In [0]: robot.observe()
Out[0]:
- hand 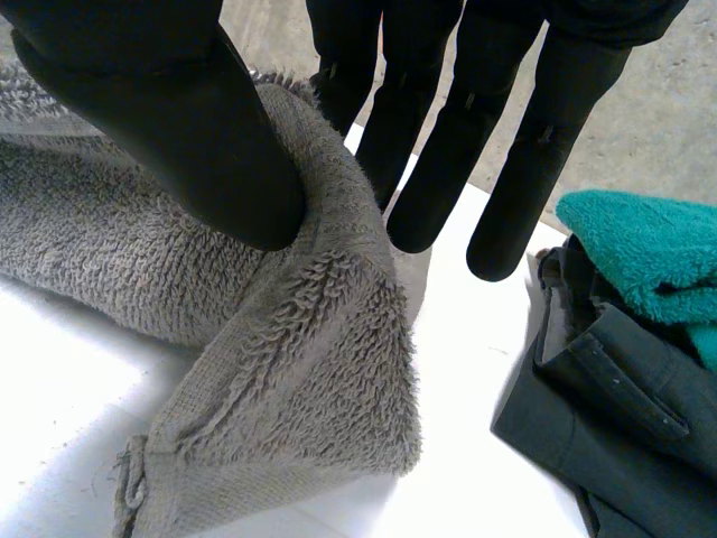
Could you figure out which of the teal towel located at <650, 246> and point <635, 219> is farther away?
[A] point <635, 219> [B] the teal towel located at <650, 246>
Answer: [A]
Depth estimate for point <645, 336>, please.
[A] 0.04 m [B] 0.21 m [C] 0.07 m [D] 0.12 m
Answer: [B]
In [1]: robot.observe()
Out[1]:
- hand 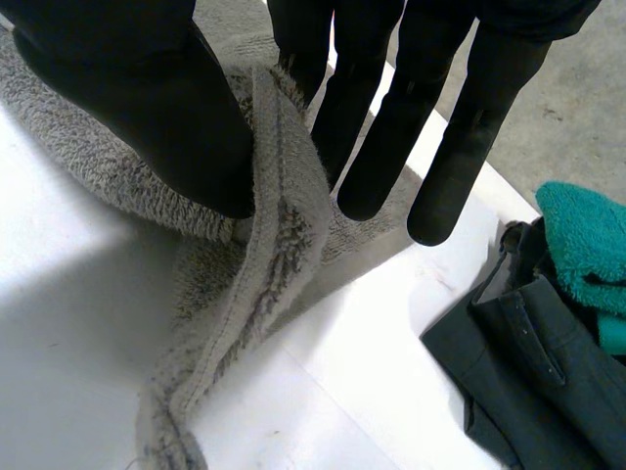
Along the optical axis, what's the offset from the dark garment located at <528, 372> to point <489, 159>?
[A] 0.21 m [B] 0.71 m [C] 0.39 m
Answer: [C]
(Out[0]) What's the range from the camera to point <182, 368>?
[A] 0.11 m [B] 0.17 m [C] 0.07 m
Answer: [B]
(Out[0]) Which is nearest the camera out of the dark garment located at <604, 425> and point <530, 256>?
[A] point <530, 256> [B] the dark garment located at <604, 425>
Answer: [B]
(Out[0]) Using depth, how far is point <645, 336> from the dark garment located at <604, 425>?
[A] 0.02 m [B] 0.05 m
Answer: [B]
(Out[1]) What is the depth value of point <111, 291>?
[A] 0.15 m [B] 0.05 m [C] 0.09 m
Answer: [A]
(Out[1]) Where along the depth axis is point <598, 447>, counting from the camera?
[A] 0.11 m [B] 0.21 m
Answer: [B]
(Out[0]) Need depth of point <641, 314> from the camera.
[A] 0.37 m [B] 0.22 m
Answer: [B]
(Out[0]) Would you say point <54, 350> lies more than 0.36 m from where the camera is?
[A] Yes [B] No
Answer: [B]
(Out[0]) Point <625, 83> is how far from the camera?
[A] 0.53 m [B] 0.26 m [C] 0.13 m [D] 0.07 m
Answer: [A]
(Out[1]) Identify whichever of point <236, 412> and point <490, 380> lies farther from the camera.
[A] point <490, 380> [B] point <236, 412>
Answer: [A]
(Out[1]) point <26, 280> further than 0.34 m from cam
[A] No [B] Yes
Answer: [A]
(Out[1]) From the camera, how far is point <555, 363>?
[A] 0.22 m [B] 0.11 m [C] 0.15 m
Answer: [A]
